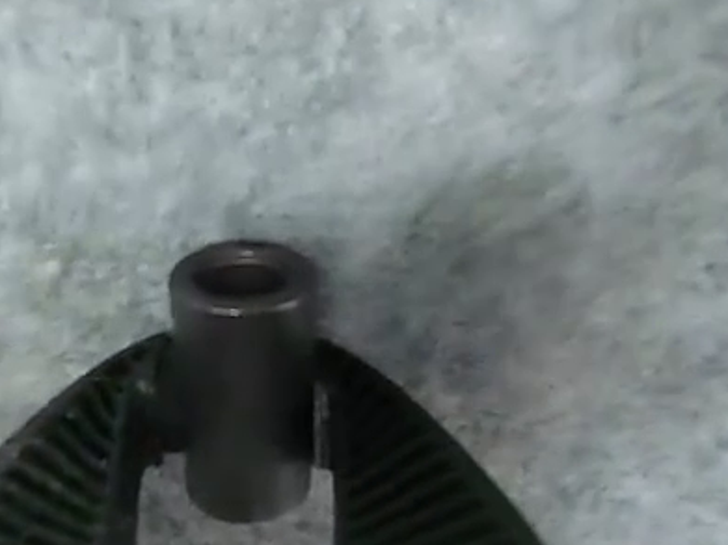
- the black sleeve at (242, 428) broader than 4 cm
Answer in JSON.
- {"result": false}
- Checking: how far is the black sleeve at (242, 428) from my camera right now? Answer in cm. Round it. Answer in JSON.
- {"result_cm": 11}
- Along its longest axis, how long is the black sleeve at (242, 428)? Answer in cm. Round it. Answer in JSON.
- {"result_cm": 4}
